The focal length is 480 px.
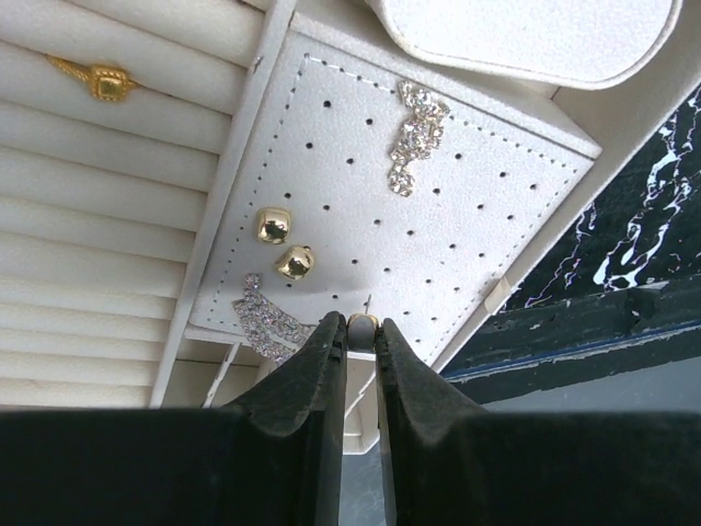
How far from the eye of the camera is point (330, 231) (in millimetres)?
144

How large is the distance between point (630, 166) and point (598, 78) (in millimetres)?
164

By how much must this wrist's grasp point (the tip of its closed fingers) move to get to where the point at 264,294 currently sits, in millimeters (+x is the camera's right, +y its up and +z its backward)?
(-31, 9, -7)

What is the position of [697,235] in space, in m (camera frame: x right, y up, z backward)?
(0.227, 0.018, -0.299)

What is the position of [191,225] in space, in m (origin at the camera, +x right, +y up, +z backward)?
(-0.047, 0.011, -0.141)

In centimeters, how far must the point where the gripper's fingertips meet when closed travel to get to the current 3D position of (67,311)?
9.6

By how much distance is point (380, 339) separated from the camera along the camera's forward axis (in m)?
0.120

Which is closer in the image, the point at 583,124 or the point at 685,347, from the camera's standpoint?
the point at 583,124

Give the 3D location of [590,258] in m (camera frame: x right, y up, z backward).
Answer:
(0.154, 0.003, -0.296)

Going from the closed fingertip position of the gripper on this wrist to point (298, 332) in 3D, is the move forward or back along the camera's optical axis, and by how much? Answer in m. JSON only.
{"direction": "forward", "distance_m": 0.019}

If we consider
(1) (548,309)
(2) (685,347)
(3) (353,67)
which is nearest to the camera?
(3) (353,67)

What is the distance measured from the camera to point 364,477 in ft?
1.549

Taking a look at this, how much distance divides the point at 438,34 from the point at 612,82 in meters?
0.048

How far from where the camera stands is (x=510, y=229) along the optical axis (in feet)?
0.501

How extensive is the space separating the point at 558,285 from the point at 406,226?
20.5cm

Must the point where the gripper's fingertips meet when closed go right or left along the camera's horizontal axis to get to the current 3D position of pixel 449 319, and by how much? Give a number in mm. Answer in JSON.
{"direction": "right", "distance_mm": 34}

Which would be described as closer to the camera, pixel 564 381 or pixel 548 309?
pixel 548 309

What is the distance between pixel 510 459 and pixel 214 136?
4.52 inches

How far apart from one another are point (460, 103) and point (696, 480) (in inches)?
4.22

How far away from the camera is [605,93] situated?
137 mm

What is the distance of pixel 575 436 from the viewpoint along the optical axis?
0.032 metres

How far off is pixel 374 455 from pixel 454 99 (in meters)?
0.387

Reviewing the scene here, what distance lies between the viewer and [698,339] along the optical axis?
0.400 m

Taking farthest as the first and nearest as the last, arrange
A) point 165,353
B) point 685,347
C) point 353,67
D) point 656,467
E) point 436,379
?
point 685,347 > point 165,353 > point 353,67 > point 436,379 > point 656,467

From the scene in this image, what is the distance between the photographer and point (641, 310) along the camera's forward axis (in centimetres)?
35.0

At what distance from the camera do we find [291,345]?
17.3cm

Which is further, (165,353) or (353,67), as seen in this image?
(165,353)
